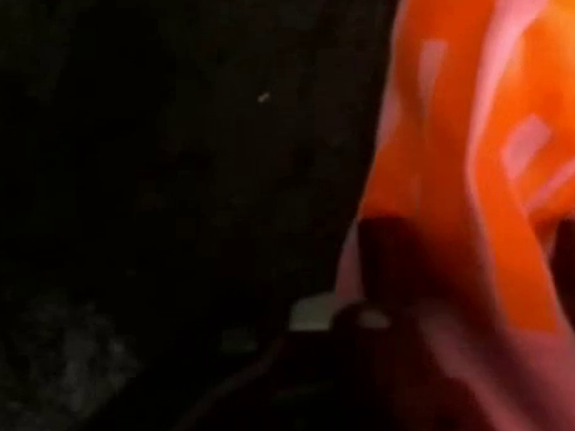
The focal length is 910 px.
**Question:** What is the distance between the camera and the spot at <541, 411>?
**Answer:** roughly 14.5 cm

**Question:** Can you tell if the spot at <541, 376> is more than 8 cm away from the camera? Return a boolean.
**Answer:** true

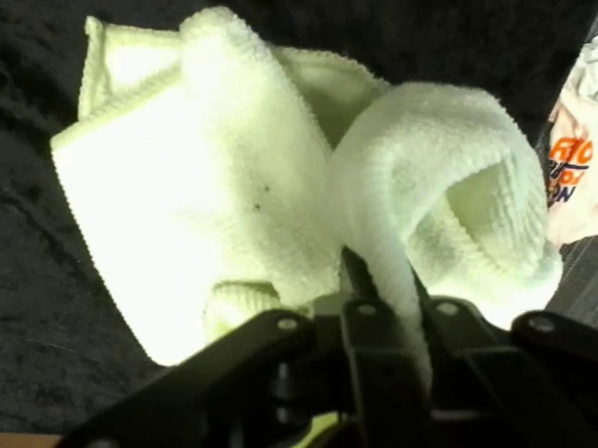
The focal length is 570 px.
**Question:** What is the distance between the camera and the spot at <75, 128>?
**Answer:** roughly 19.6 cm

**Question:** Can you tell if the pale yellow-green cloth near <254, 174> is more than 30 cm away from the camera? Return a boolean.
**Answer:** false

